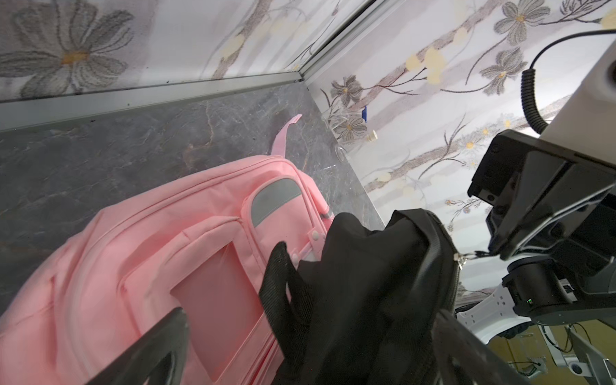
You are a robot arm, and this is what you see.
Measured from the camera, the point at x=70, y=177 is 19.3 cm away.
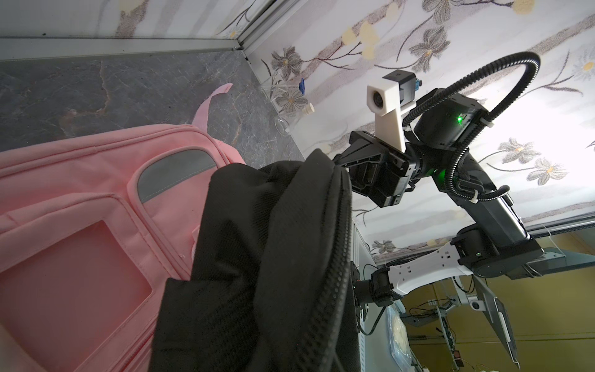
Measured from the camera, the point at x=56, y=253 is 14.5 cm away.
